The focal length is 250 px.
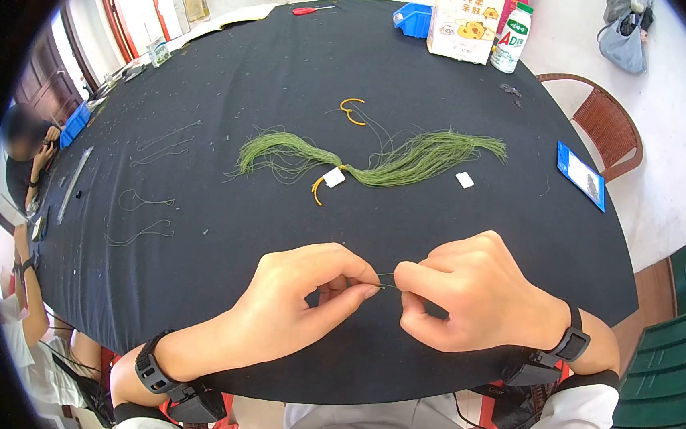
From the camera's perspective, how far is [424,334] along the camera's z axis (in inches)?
5.42

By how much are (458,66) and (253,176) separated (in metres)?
0.45

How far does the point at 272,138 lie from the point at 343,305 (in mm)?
239

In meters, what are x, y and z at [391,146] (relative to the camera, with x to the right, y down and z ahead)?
(0.060, -0.085, 0.296)

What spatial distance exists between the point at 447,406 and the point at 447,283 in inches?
14.71

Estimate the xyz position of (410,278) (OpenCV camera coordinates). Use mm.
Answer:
(41, 38, 141)

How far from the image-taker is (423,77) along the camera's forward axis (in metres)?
0.38

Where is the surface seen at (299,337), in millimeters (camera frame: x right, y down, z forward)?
(-30, 80, 146)

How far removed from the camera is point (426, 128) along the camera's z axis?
12.41 inches

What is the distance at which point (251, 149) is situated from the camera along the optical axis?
299mm

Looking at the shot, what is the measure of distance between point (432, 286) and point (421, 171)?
181mm

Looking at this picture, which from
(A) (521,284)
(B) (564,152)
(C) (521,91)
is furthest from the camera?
(C) (521,91)

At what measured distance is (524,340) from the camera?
12.0 centimetres

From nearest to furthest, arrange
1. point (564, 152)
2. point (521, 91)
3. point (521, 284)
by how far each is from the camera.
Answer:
point (521, 284) < point (564, 152) < point (521, 91)

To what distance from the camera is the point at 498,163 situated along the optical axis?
0.938 feet

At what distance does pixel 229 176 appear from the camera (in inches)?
11.08

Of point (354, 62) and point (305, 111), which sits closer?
point (305, 111)

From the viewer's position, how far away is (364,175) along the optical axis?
274 millimetres

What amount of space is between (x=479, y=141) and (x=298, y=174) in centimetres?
25.1

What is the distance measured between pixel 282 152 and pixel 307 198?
0.251 feet

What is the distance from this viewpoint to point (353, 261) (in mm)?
157

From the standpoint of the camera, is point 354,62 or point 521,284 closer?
point 521,284

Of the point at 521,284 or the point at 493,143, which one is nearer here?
the point at 521,284
